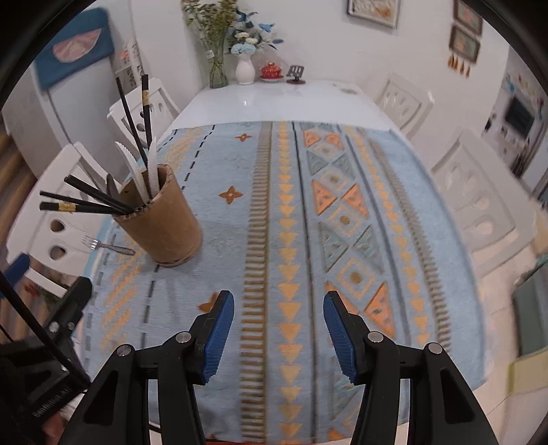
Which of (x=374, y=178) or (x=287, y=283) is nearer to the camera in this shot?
(x=287, y=283)

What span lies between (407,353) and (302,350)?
18.7 centimetres

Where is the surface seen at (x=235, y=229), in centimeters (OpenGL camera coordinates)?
(-6.3, 2.1, -32.7)

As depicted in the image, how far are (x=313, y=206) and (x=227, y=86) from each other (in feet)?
2.927

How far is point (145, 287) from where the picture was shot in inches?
10.75

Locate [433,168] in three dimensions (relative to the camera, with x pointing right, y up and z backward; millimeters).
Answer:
(485, 229, -485)

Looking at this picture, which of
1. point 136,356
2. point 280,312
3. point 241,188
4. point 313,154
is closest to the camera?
point 136,356

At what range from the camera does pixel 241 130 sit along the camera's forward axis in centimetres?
51.2

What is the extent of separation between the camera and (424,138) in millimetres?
525

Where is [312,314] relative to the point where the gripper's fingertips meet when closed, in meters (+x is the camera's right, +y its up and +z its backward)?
(0.046, -0.055, -0.125)

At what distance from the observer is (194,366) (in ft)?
0.212

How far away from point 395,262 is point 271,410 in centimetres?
27.3

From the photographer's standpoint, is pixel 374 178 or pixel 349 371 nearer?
pixel 349 371

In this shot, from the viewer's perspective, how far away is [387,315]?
247mm

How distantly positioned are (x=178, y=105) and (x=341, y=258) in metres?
1.015

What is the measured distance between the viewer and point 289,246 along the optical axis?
30.9 cm

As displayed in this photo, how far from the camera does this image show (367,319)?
0.246 m

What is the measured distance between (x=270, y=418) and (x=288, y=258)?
219 mm

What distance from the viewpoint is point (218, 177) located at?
39.4 cm

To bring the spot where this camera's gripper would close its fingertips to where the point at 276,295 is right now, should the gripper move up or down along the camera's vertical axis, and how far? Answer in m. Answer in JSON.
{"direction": "down", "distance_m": 0.032}

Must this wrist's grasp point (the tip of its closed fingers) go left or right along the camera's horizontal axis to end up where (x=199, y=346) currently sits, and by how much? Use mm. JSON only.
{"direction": "left", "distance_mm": 31}

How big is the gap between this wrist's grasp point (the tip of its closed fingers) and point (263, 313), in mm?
139

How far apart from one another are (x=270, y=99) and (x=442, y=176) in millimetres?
649

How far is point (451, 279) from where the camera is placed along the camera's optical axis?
265mm

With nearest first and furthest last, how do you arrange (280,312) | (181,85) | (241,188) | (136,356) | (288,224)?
(136,356), (280,312), (288,224), (241,188), (181,85)

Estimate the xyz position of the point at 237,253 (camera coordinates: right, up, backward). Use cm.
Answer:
(-5.5, -1.6, -30.4)

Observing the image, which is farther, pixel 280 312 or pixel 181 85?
pixel 181 85
